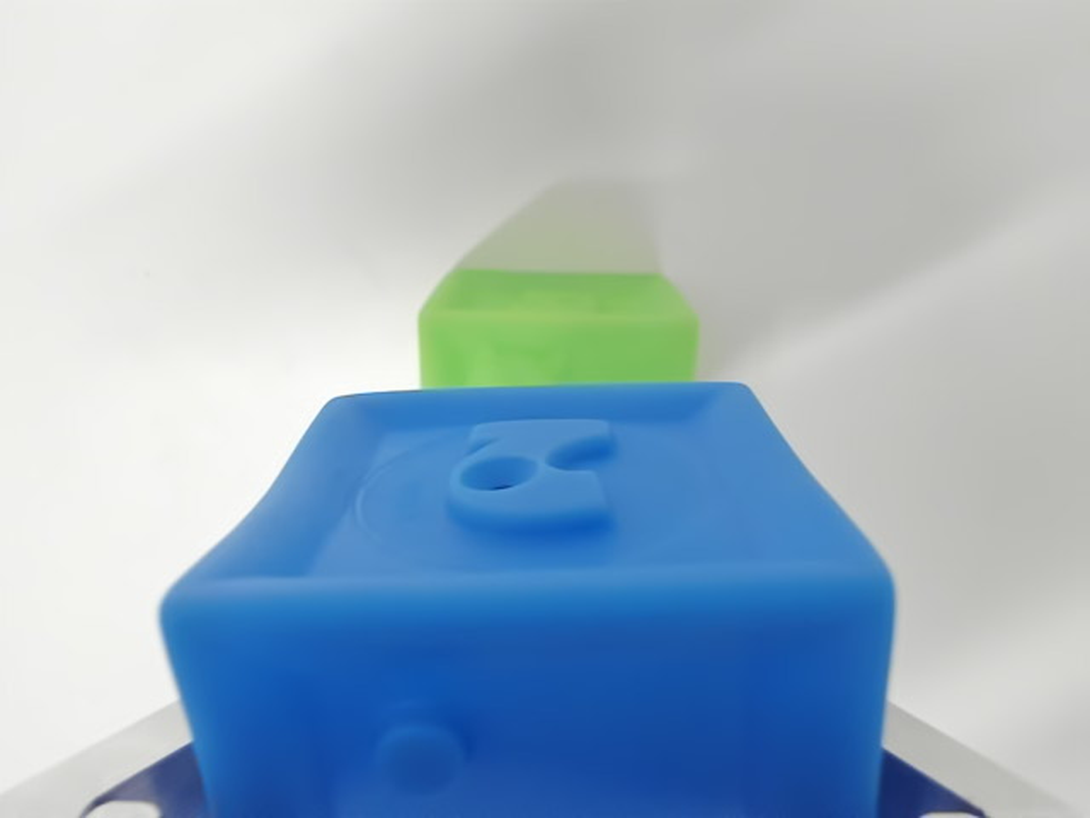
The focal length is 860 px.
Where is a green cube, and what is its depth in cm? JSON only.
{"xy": [498, 328], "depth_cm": 16.6}
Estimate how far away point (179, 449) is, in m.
0.230
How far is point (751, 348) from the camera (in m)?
0.220
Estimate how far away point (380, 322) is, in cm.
21.9
